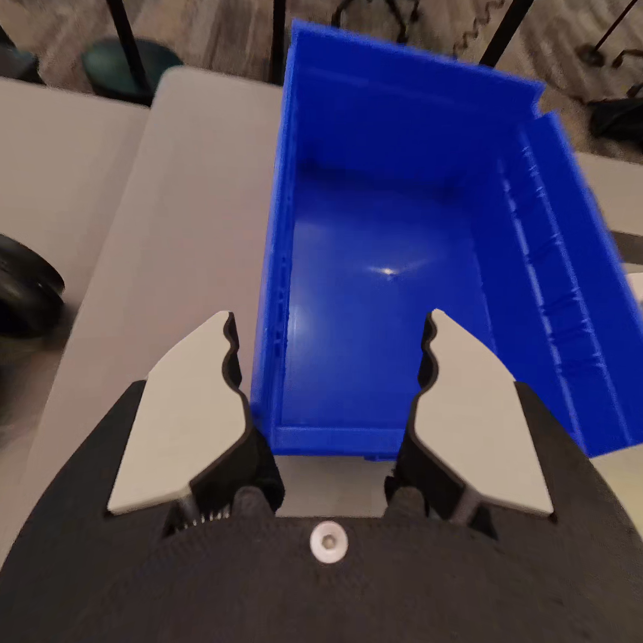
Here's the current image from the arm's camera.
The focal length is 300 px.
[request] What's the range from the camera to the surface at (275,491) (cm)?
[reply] 18 centimetres.
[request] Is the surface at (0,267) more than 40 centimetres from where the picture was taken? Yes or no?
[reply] No.
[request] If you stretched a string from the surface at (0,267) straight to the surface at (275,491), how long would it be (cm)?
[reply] 23 centimetres.
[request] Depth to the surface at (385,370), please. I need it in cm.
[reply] 24 centimetres.
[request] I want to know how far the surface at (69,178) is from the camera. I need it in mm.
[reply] 319 millimetres.
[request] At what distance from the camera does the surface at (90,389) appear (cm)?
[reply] 20 centimetres.
